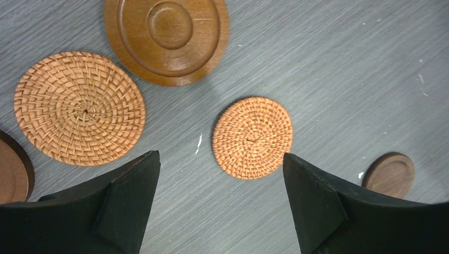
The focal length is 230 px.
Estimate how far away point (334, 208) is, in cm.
7.9
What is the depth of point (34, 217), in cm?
5.2
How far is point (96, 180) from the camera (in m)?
0.095
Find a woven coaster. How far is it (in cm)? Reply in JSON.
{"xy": [80, 105], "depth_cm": 20.7}
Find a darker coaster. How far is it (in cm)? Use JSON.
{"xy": [388, 178], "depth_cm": 33.7}
